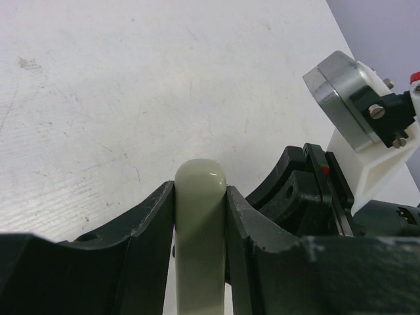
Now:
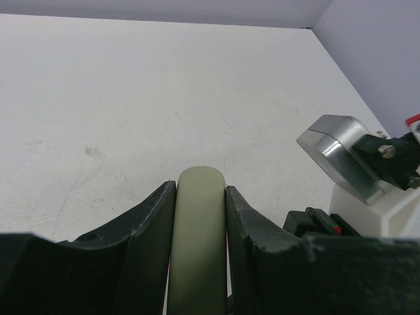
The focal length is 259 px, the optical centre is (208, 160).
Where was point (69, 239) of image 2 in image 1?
[16, 168]
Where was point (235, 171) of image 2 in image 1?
[202, 92]
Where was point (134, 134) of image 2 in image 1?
[81, 44]
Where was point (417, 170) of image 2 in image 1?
moved
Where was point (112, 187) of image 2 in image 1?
[61, 108]
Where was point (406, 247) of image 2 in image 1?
on the gripper
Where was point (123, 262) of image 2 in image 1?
on the gripper
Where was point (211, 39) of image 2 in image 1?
out of view
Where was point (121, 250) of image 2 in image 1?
on the gripper
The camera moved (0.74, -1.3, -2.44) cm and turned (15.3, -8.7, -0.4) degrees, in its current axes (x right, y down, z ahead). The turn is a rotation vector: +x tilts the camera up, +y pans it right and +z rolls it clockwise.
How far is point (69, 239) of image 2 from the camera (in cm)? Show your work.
In image 1: (16, 168)
Lens distortion: small
With the camera's turn undone = (16, 168) rotated by (-15.3, 8.7, 0.4) degrees = (65, 234)
Shift in y = 234 - 239 = -5 px, too small to triangulate
Estimated depth: about 27.5 cm
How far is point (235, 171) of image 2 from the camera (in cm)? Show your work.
In image 1: (202, 92)
Lens distortion: small
With the camera's turn undone = (202, 92) rotated by (-15.3, 8.7, 0.4) degrees = (242, 163)
Shift in y = 163 - 171 = -8 px, too small to triangulate
Estimated depth: about 39.2 cm
